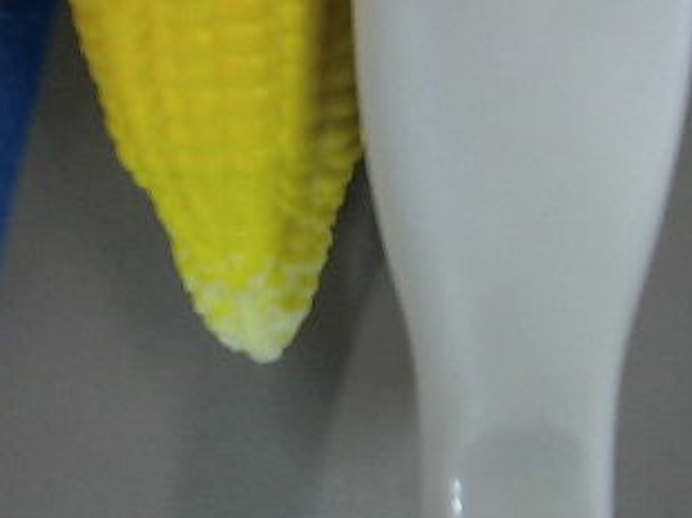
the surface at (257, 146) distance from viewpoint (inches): 5.2
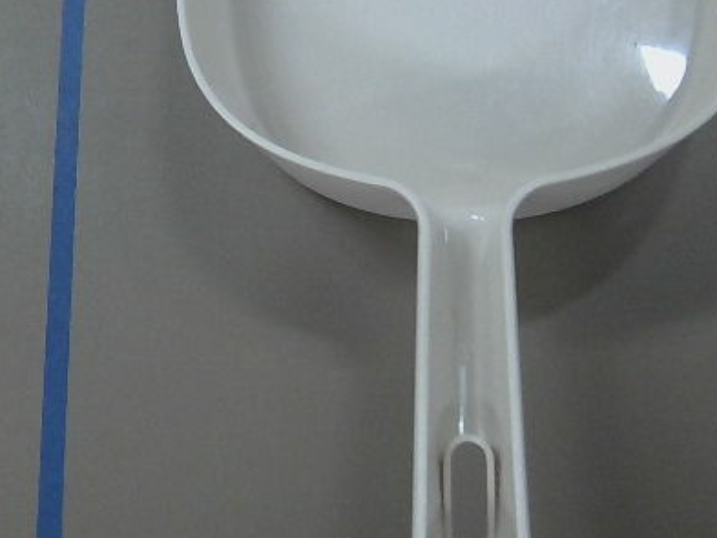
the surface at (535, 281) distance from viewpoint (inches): 13.0
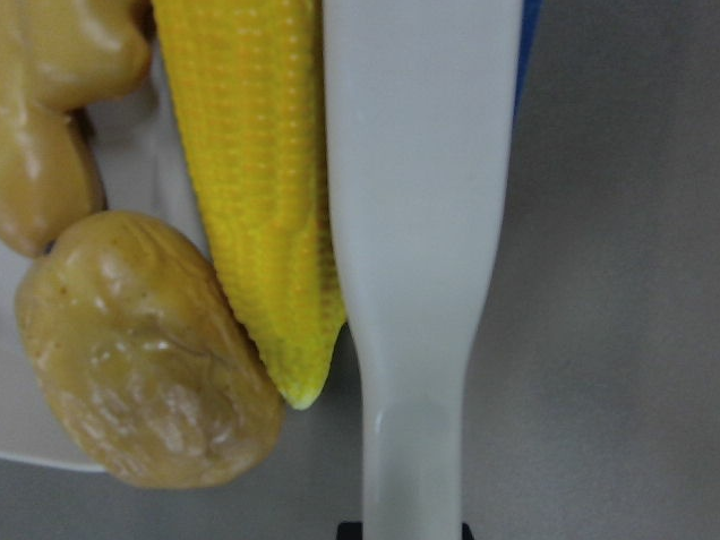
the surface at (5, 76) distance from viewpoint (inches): 5.2
